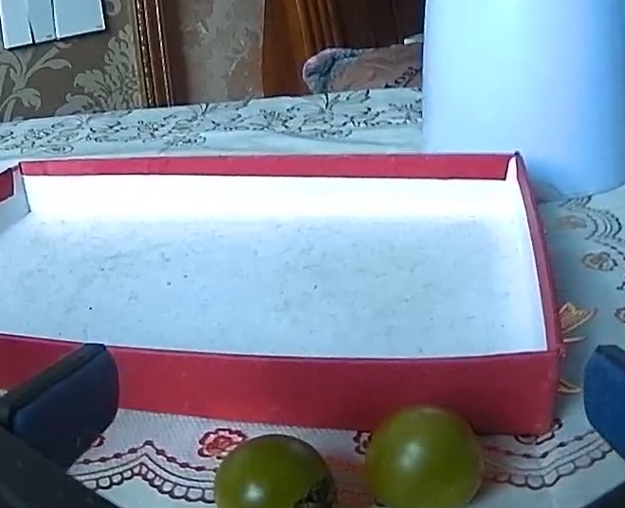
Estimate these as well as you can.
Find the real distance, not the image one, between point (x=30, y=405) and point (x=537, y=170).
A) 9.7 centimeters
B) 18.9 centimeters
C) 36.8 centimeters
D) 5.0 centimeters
C)
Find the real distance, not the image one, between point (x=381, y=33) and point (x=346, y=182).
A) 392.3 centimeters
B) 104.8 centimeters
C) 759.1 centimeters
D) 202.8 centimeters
B)
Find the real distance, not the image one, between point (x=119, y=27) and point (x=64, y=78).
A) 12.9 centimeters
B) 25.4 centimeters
A)
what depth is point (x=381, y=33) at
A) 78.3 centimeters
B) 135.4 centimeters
B)
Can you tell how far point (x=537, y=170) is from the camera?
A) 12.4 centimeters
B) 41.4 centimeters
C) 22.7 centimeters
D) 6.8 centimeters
B)
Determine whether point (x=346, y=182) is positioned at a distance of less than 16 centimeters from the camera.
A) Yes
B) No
B)
